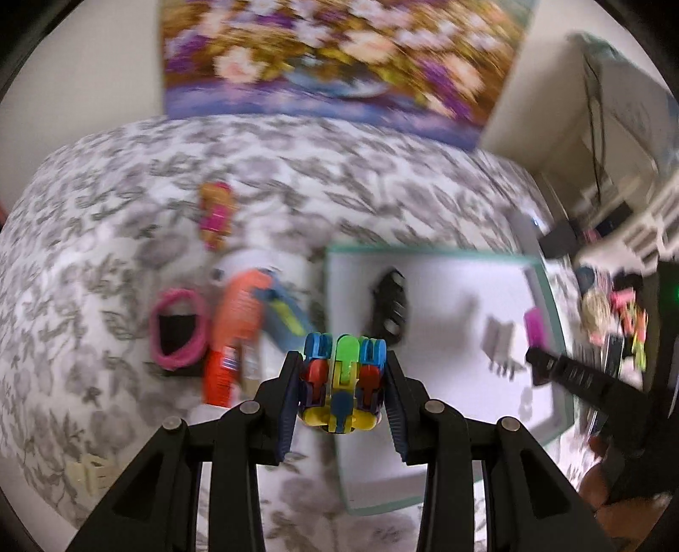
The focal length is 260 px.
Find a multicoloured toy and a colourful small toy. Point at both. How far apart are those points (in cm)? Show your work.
Multicoloured toy: at (347, 407), depth ≈ 9.3 cm
Colourful small toy: at (217, 202), depth ≈ 23.4 cm
Offset across the image ≈ 18.4 cm
Depth offset = 23.4 - 9.3 = 14.1 cm
Straight-line distance = sqrt(offset across the image^2 + depth offset^2) = sqrt(18.4^2 + 14.1^2) = 23.2 cm
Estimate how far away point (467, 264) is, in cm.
28.2
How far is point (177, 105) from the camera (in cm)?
31.6
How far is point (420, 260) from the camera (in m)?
0.266
